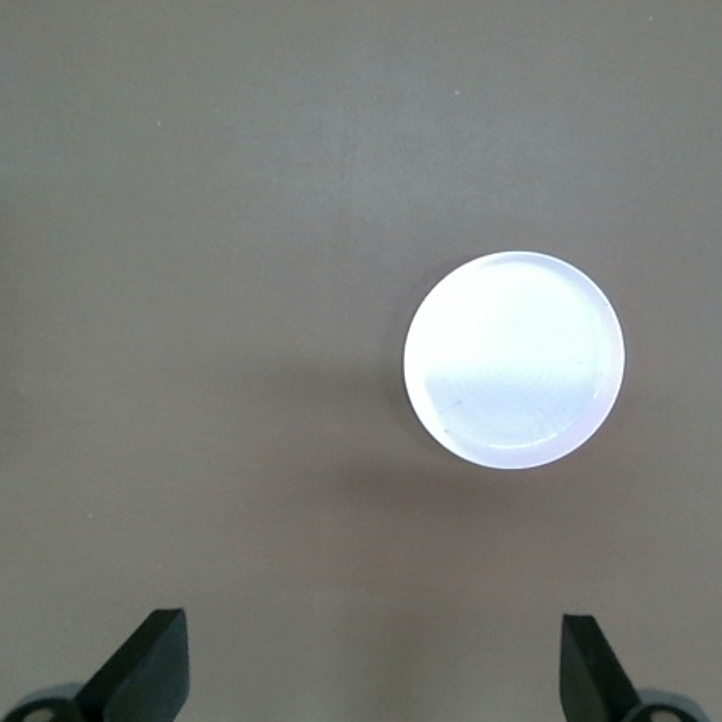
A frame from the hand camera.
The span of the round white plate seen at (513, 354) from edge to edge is 18.4 cm.
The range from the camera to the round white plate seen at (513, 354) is 54.2 cm.
